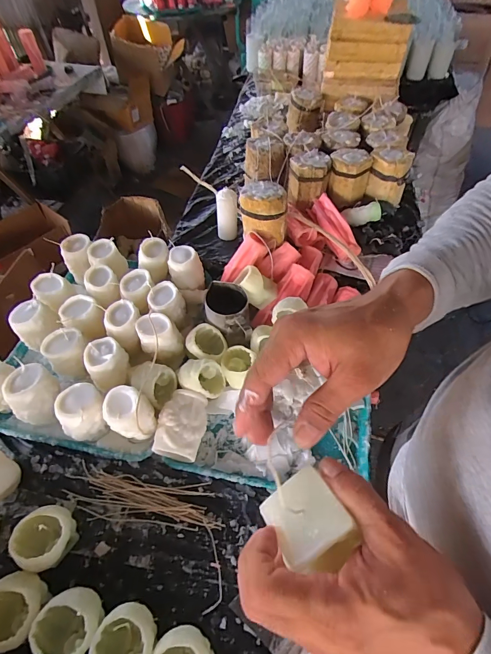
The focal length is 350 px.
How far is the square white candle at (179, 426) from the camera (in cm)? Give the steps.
Edge pixels: (192, 391), (172, 458)
Actual span ≈ 11.9 cm
Apparent span = √((192 − 172)² + (458 − 391)²) = 70 px
Distance = focal length × actual span / apparent span = 350 × 11.9 / 70 = 59.5 cm
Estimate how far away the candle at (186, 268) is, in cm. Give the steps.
Edge pixels: (186, 245), (186, 290)
Actual span ≈ 9.7 cm
Apparent span = 290 − 245 = 45 px
Distance = focal length × actual span / apparent span = 350 × 9.7 / 45 = 75.4 cm
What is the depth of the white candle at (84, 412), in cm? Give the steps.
Edge pixels: (81, 382), (81, 441)
Actual span ≈ 9.8 cm
Apparent span = 441 − 382 = 59 px
Distance = focal length × actual span / apparent span = 350 × 9.8 / 59 = 58.1 cm
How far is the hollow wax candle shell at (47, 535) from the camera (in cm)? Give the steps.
Edge pixels: (67, 509), (17, 566)
Actual span ≈ 10.8 cm
Apparent span = √((67 − 17)² + (566 − 509)²) = 76 px
Distance = focal length × actual span / apparent span = 350 × 10.8 / 76 = 49.7 cm
